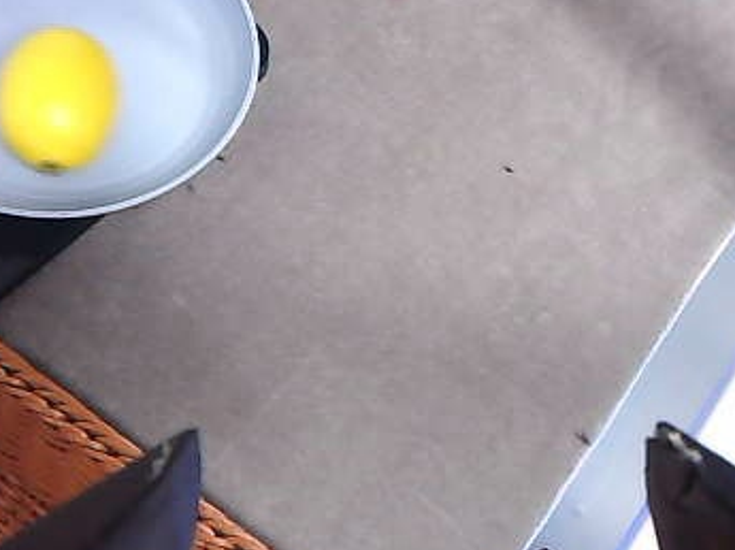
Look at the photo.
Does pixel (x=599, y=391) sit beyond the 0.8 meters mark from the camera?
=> no
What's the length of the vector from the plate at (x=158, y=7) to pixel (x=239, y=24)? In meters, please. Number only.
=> 0.06
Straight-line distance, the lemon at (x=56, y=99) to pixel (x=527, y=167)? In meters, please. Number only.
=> 0.26
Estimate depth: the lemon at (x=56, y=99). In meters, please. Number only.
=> 0.50
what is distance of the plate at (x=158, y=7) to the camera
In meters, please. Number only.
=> 0.57
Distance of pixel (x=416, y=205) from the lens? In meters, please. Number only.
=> 0.55
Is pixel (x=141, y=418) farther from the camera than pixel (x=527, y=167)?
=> no
